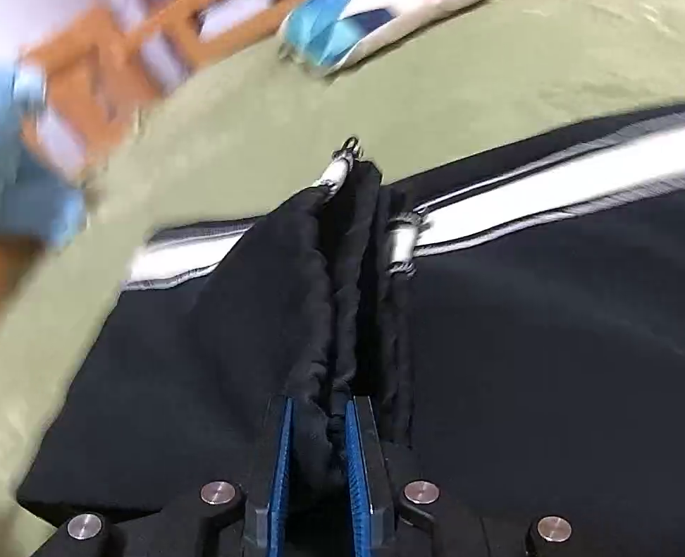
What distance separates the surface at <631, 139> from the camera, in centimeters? 20.2
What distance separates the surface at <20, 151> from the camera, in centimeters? 61.5
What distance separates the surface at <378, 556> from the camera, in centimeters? 6.3
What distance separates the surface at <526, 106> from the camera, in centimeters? 32.5
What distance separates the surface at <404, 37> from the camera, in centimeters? 60.1
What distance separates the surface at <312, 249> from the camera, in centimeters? 17.0
